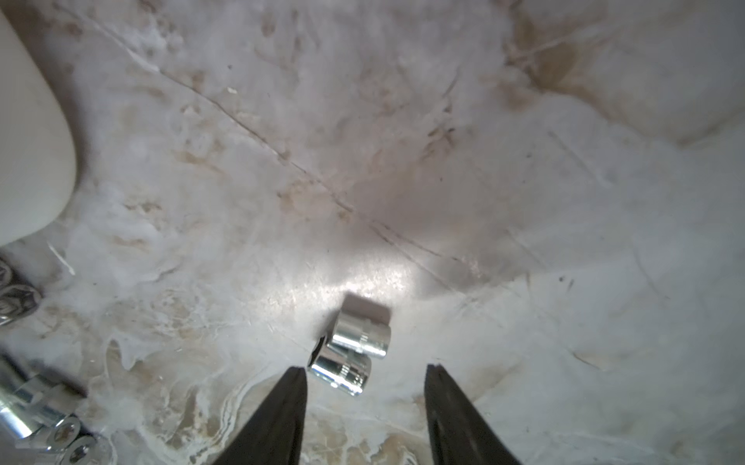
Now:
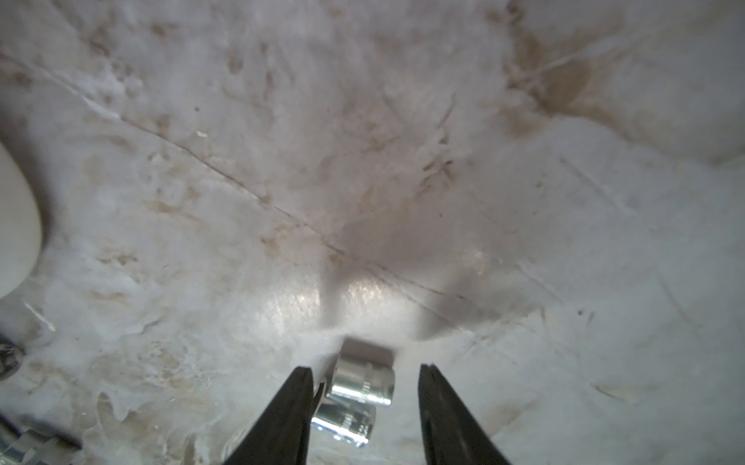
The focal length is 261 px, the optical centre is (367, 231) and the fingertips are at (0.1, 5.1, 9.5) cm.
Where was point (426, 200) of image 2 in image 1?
[429, 164]
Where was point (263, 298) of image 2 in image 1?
[274, 251]
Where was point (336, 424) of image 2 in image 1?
[334, 373]
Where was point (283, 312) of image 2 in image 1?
[291, 266]
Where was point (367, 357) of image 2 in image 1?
[366, 313]
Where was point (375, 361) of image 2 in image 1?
[373, 318]
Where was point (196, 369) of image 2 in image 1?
[205, 320]
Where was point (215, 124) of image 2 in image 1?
[245, 82]
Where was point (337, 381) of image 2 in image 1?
[338, 331]
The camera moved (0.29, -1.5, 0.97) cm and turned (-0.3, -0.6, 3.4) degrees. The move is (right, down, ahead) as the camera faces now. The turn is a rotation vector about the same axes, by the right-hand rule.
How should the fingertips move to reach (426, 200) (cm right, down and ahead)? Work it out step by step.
Match in image 1: (429, 164)
Lens distortion: small
With the camera's turn undone = (429, 164) rotated by (0.3, 0.6, -3.4) degrees = (428, 159)
Shift in y = 159 − 200 = -41 px
Pixels from centre = 159 − 231 = -72 px
Depth = (focal length × move down − pixels from centre × move ahead) ÷ shift = (261 × (-1.5) − (-72) × 0.97) ÷ (-41) = (-391.5 − (-69.84)) ÷ (-41) = -321.66 ÷ (-41) = 7.8 cm
Right of the camera = (x − centre x) × depth ÷ focal length = (426 − 367) × 7.8 ÷ 261 = 1.8 cm
Down from the camera = (y − centre y) × depth ÷ focal length = (200 − 231) × 7.8 ÷ 261 = -0.9 cm
From the fingertips = (right, down, depth) − fingertips = (1.8, -0.9, 7.8) − (0.1, 5.1, 9.5) = (1.7, -6.0, -1.7) cm
Would closing now pinch that exact spot? no
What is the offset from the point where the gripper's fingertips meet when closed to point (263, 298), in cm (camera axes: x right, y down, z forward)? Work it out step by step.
Match in image 1: (274, 251)
Lens distortion: small
With the camera's turn undone = (274, 251) rotated by (0.3, 0.6, -3.4) degrees = (278, 255)
Shift in y = 255 − 298 = -43 px
Pixels from centre = 255 − 231 = 24 px
Depth = (focal length × move down − pixels from centre × move ahead) ÷ shift = (261 × (-1.5) − 24 × 0.97) ÷ (-43) = (-391.5 − 23.28) ÷ (-43) = -414.78 ÷ (-43) = 9.6 cm
Right of the camera ≈ -3.8 cm
Down from the camera ≈ 2.3 cm
From the fingertips = (right, down, depth) − fingertips = (-3.8, 2.3, 9.6) − (0.1, 5.1, 9.5) = (-3.9, -2.8, 0.1) cm
Would closing now pinch that exact spot? no
